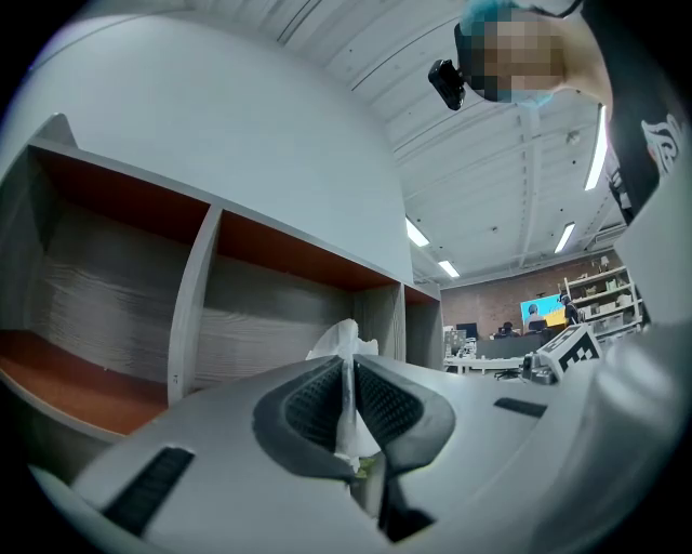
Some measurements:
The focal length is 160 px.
distance camera point 486,232
Answer in cm. Reply in plain English. From the lens, point 486,232 is about 247.8 cm away.
distance camera point 424,298
Answer in cm. Reply in plain English. From the lens, point 424,298 is about 42.7 cm away.
distance camera point 478,357
Answer in cm. Reply in plain English. From the lens, point 478,357 is about 166.1 cm away.
distance camera point 268,210
Answer in cm. Reply in plain English. From the lens, point 268,210 is about 28.1 cm away.
distance camera point 458,225
Answer in cm. Reply in plain English. From the lens, point 458,225 is about 245.3 cm away.
distance camera point 411,327
Answer in cm. Reply in plain English. From the lens, point 411,327 is about 51.1 cm away.
